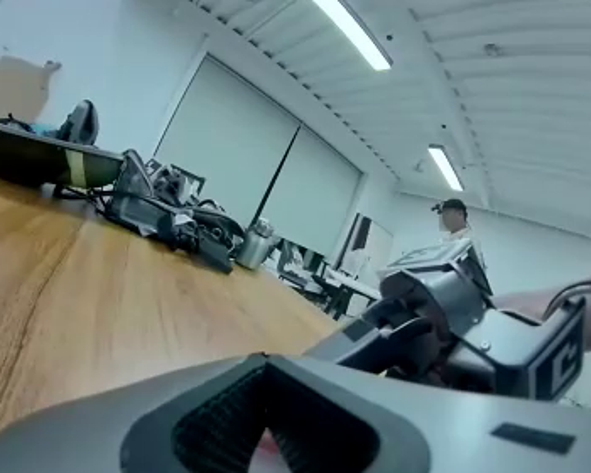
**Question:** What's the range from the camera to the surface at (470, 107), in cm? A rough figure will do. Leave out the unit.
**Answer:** 242

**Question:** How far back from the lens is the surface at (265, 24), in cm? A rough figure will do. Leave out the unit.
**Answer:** 245

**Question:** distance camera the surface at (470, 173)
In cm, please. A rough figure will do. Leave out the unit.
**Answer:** 341

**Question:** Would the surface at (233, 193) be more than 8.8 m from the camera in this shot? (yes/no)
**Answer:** No.

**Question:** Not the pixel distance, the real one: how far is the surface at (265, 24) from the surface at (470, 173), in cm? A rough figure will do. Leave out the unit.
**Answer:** 345

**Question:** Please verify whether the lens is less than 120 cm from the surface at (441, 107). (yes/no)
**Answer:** No.

